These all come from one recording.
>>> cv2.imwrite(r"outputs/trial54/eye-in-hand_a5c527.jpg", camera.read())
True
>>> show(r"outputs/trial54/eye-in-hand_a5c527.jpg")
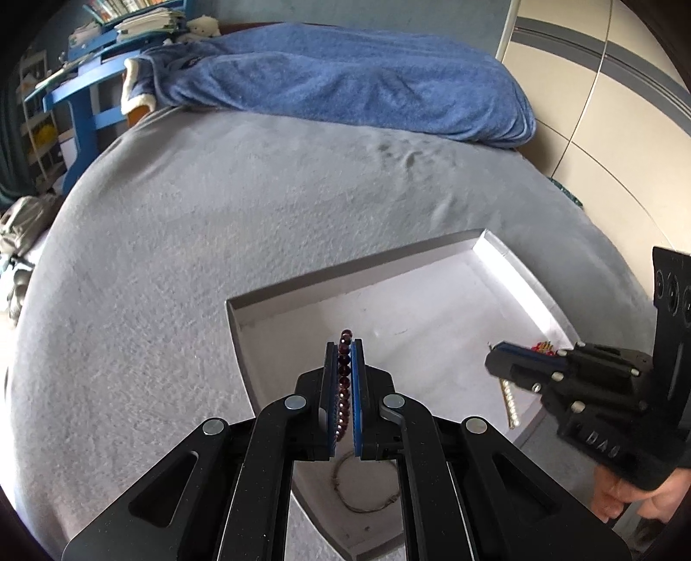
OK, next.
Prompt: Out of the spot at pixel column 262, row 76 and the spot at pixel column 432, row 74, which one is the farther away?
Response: spot at pixel column 432, row 74

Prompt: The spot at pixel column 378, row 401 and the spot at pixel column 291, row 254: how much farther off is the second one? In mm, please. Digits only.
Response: 183

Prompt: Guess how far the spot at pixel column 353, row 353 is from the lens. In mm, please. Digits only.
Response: 108

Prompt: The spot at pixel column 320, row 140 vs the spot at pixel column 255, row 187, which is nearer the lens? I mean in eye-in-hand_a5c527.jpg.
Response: spot at pixel column 255, row 187

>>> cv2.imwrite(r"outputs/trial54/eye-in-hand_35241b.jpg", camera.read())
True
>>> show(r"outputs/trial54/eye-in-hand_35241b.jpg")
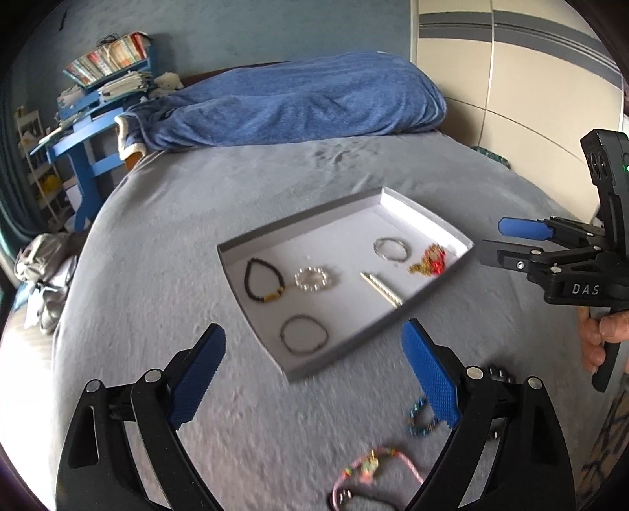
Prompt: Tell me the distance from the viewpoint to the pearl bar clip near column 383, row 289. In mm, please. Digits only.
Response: 272

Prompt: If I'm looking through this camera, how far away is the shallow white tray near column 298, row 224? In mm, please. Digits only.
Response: 342

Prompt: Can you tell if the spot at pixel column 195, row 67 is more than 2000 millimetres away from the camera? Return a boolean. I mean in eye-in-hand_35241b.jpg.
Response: false

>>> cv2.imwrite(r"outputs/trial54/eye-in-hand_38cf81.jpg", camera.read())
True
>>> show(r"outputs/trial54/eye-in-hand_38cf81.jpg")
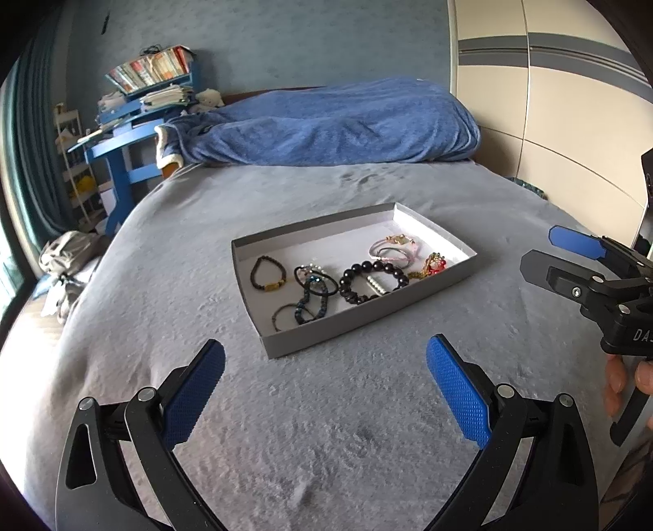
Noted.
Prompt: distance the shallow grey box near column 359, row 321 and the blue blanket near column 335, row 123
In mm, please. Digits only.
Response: 892

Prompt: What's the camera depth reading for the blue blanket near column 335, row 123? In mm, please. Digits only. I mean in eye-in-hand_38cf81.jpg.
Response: 875

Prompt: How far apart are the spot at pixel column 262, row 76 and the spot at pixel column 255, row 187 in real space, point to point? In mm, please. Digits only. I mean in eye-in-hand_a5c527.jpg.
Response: 517

